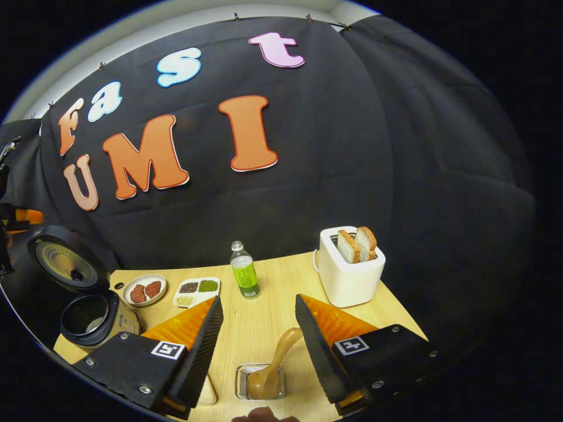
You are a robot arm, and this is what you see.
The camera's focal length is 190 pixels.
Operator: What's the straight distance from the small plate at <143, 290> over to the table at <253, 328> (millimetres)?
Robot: Approximately 453 mm.
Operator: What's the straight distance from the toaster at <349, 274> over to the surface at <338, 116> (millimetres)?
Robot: Approximately 579 mm.
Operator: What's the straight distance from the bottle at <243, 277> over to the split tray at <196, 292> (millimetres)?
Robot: Approximately 209 mm.
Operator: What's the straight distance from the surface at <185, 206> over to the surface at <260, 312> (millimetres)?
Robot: Approximately 483 mm.
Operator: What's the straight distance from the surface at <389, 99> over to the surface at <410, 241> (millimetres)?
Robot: Approximately 652 mm.
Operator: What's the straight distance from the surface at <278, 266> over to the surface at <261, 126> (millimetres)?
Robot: Approximately 549 mm.
